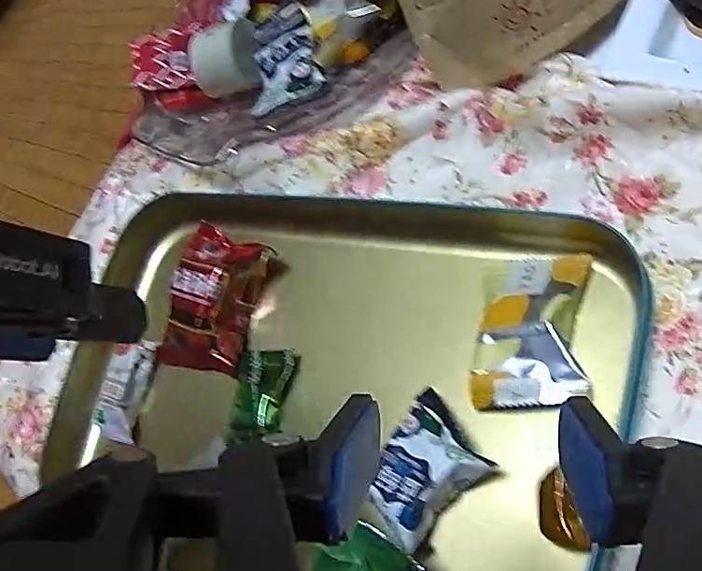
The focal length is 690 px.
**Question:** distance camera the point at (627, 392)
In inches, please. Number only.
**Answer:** 9.6

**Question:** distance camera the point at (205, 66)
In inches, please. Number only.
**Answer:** 16.8

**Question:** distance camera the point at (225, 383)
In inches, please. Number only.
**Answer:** 14.5

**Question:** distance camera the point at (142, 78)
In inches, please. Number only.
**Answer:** 17.9

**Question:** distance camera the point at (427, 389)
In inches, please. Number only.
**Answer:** 11.9

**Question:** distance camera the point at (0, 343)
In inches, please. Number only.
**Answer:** 6.6

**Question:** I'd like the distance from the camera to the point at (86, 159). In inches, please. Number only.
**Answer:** 42.7

